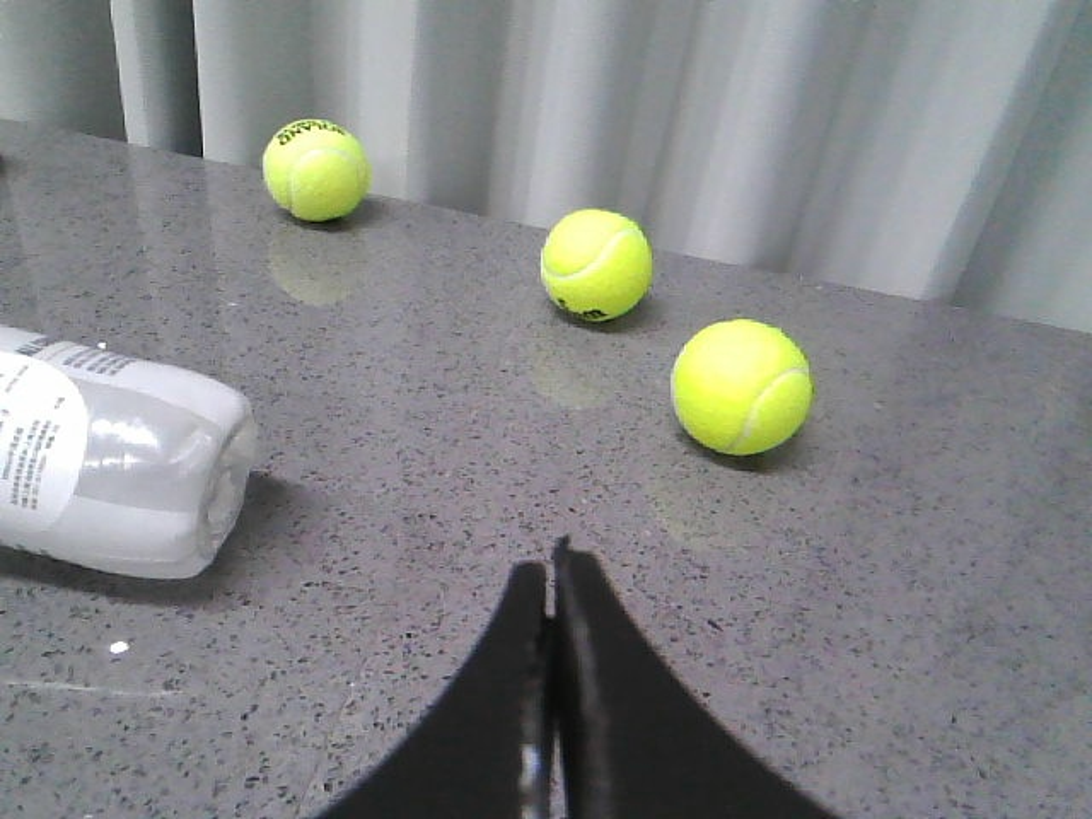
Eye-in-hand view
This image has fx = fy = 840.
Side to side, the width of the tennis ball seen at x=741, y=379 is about 66 mm.
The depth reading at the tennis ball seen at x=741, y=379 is 390 mm.
